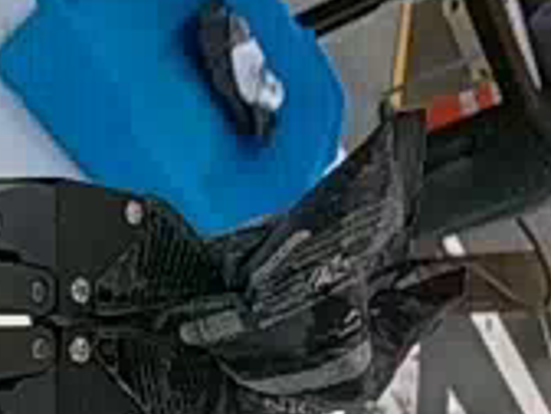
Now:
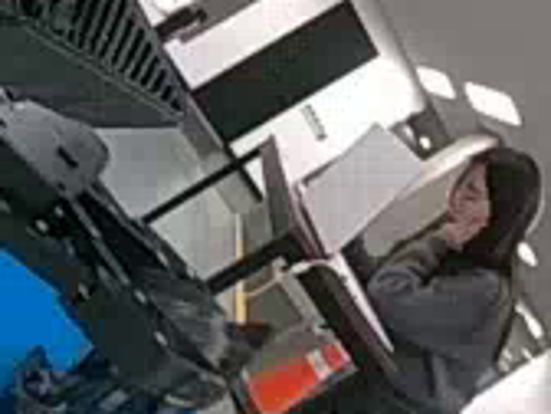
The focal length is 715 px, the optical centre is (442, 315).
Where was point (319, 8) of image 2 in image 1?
out of view
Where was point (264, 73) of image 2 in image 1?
out of view
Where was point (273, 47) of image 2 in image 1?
out of view
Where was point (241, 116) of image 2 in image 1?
out of view
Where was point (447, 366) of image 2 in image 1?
out of view
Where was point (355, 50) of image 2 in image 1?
out of view
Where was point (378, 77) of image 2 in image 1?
out of view
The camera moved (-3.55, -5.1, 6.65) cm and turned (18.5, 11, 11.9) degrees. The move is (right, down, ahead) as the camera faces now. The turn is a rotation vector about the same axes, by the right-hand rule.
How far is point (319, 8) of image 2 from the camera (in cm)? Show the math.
Match in image 1: out of view, so can't triangulate
Depth by eye: about 667.5 cm
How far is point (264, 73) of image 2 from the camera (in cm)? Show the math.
Match in image 1: out of view, so can't triangulate
Depth by eye: about 675.5 cm
